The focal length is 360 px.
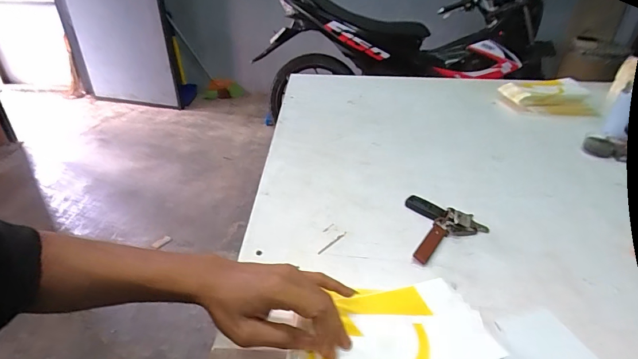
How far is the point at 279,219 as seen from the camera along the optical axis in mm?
586

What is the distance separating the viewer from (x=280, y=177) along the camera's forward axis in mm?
691

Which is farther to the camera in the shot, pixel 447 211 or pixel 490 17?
pixel 490 17

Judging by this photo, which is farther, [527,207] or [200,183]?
[200,183]

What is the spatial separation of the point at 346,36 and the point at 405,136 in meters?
1.178

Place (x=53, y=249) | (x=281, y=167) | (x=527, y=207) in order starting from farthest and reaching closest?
(x=281, y=167) → (x=527, y=207) → (x=53, y=249)

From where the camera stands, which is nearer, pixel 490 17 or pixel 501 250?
pixel 501 250

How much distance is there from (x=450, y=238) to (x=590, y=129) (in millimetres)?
555

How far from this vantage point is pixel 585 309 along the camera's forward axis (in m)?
0.437

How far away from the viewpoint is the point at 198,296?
33.3 cm

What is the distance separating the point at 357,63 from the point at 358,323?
1734 millimetres

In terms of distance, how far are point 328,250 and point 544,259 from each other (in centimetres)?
30.6

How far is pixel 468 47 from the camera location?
160.7 centimetres

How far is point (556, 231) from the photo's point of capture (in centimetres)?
55.7

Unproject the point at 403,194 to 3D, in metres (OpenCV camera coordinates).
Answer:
(0.151, 0.027, 0.637)

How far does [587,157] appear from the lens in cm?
75.1

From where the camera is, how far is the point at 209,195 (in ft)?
6.209

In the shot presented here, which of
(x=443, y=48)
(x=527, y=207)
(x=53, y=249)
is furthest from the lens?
(x=443, y=48)

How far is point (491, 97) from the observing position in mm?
984

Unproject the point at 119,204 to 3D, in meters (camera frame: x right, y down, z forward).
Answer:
(-1.096, 0.137, 1.963)

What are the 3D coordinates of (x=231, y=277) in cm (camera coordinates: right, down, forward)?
(-8.3, 9.2, 33.7)

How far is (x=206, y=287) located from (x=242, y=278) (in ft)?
0.114

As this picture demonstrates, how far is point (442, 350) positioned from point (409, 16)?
1897 mm
